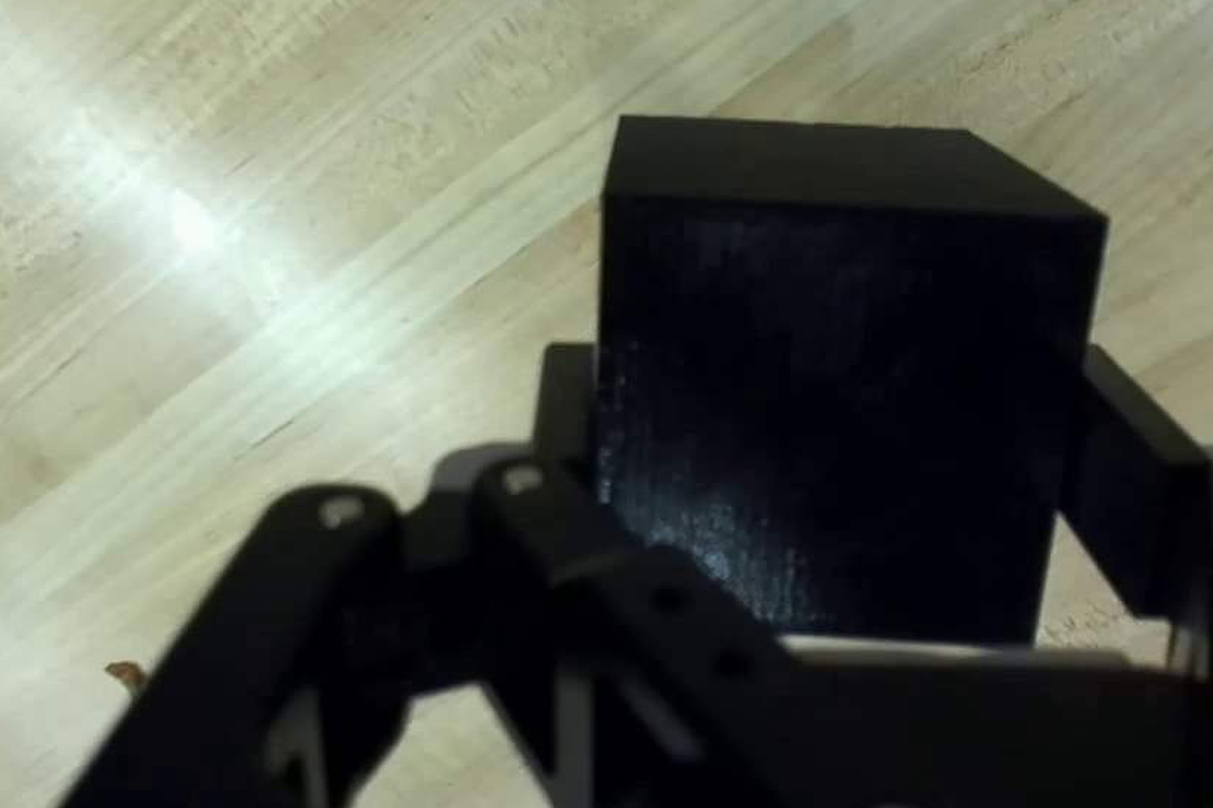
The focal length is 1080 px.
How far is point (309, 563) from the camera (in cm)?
10.3
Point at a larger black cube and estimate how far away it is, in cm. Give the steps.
Pixel: (851, 265)
Edges: (596, 368), (1076, 392)
Span in pixels = sqrt((1076 - 596)^2 + (392 - 368)^2) = 481 px
Real span ≈ 6.4 cm
Distance = focal length * real span / span in pixels = 1080 * 6.4 / 481 = 14.4 cm
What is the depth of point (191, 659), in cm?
9.0
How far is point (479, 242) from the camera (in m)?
0.307
